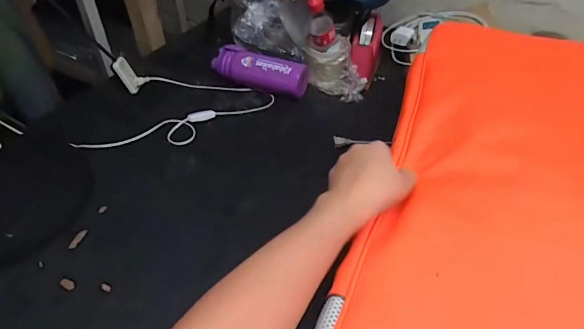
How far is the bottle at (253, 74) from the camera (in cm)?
92.8
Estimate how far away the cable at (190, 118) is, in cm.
85.1
